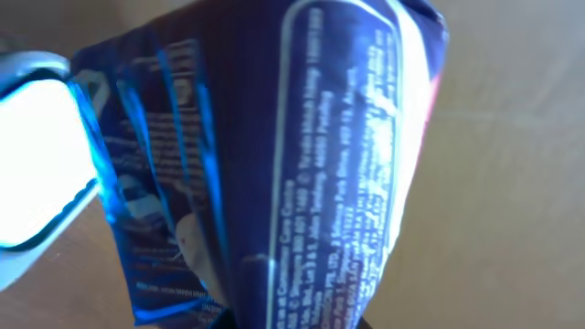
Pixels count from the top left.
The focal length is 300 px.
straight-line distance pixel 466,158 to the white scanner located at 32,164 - 34.5 cm
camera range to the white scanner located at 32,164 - 14.9 cm
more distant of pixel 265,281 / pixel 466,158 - pixel 466,158
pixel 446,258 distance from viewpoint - 42.4 cm
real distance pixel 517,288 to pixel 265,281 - 56.2 cm
